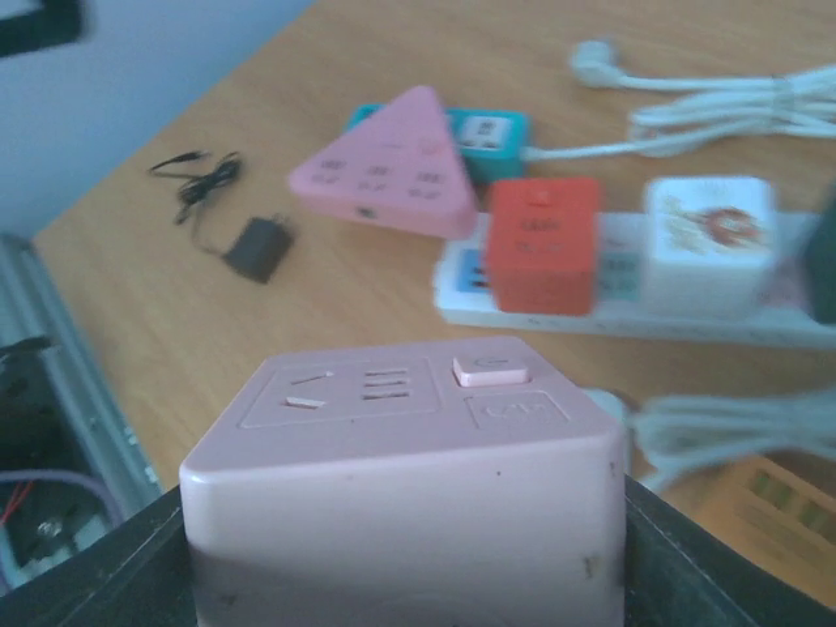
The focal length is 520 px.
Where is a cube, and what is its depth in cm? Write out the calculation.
Location: (404, 483)
Opposite edges: (179, 482), (625, 482)
Size in the image = 625 - 179 = 446 px
True size: about 5.9 cm
Depth = focal length * true size / size in the image = 520 * 5.9 / 446 = 6.9 cm
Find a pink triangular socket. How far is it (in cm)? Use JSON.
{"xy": [385, 170], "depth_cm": 37.1}
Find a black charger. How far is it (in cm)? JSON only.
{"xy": [255, 248], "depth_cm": 42.3}
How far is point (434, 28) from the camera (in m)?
0.529
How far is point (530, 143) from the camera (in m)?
0.422
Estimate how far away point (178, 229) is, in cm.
50.0
